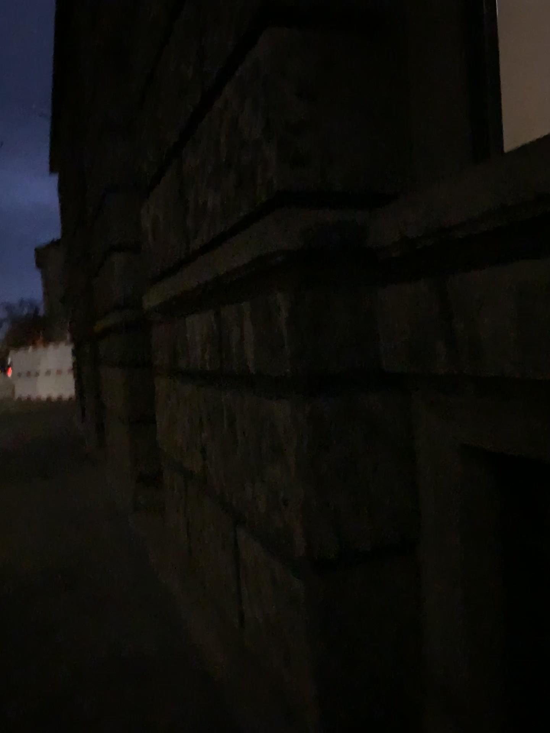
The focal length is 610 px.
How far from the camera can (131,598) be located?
3465 mm

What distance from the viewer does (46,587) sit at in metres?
3.66

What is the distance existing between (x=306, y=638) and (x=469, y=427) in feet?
2.56

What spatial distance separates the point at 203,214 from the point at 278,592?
4.57ft

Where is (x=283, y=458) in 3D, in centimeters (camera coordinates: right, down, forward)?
(3, 28, 174)

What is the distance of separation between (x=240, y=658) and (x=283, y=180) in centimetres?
183

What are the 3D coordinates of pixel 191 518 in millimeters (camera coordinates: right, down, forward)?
(-395, 772, 2959)

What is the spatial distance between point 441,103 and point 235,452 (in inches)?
51.2

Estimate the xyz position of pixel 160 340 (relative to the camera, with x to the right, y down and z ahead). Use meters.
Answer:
(-0.65, -0.10, 3.54)

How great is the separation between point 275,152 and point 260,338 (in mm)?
569

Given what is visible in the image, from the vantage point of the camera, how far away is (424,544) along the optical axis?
1.79 m

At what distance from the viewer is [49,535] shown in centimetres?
473

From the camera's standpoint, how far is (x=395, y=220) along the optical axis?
5.31ft

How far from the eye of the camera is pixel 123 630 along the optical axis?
307 centimetres

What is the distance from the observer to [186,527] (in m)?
3.09

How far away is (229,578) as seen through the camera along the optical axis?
2.42 metres

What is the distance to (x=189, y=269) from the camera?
2.51 metres
